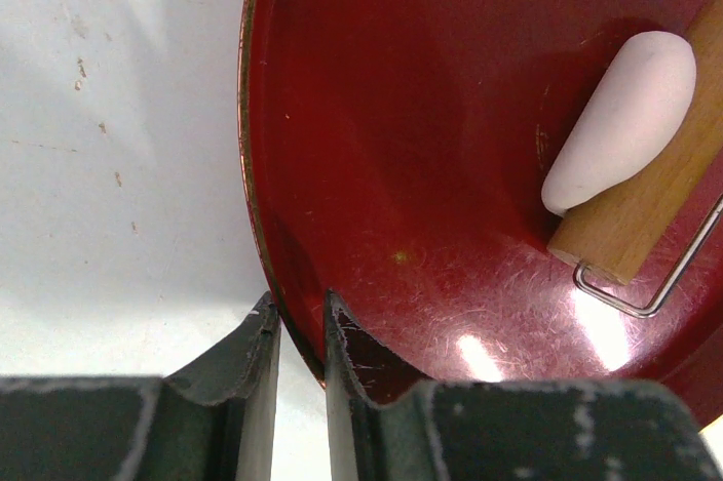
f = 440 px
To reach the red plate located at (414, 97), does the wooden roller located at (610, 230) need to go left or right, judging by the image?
Left.

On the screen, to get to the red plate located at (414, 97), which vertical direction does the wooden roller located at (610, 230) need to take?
Up.

